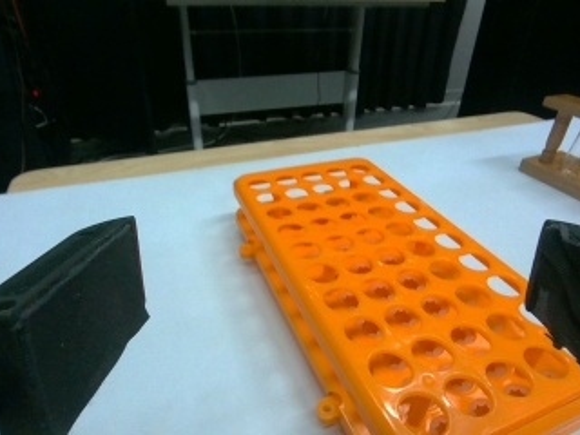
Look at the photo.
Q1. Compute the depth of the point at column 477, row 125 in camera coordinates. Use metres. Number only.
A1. 0.638

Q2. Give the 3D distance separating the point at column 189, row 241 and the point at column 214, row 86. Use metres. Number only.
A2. 1.508

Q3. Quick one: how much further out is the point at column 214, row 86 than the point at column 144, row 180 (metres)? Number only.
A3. 1.280

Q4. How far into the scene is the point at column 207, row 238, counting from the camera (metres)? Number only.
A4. 0.328

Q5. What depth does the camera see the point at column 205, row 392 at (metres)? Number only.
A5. 0.210

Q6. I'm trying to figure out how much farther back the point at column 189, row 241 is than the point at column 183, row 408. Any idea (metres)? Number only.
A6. 0.120

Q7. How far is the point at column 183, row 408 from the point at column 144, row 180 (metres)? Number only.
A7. 0.269

